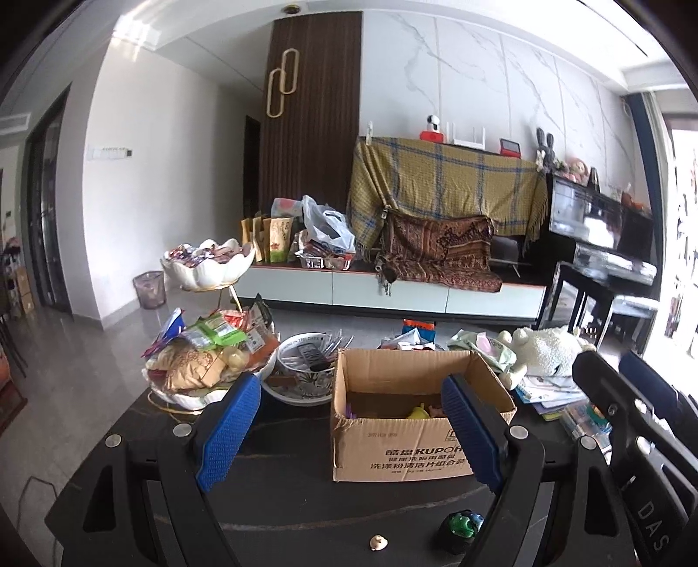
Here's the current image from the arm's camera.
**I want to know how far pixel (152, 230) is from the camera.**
1.92 m

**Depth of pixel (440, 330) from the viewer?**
1.53 m

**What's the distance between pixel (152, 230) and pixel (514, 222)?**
2.88 m

